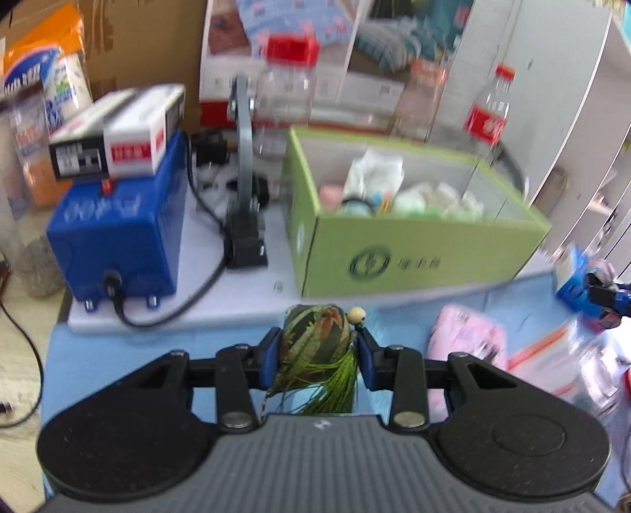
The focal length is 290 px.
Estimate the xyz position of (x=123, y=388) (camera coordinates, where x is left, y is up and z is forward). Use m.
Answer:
(0.055, -0.034, 0.061)

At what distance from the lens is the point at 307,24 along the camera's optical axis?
0.984 ft

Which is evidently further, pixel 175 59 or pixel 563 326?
pixel 175 59

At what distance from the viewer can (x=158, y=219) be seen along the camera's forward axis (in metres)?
0.178

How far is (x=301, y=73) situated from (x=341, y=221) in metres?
0.188

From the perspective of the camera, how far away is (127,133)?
0.167 metres

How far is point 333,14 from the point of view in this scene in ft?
0.977

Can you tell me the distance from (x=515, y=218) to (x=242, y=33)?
0.424m

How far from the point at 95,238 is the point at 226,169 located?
0.241m

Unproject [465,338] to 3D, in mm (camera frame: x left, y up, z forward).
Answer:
(-122, -65, 228)

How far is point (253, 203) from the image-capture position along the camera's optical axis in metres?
0.280

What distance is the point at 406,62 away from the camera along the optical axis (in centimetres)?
38.6

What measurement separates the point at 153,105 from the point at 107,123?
0.168 feet

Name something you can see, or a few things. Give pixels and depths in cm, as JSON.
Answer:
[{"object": "blue machine", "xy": [118, 233], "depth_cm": 16.4}, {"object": "green tassel", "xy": [316, 339], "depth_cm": 12.4}, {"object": "pink tissue pack", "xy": [469, 336], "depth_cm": 23.0}, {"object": "green cardboard box", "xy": [414, 245], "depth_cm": 23.2}]

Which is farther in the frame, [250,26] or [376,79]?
[376,79]

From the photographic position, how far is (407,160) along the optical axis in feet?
1.149

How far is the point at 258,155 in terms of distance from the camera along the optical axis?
0.318 metres

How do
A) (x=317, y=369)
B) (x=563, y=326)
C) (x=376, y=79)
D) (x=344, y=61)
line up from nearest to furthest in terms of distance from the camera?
1. (x=317, y=369)
2. (x=563, y=326)
3. (x=344, y=61)
4. (x=376, y=79)
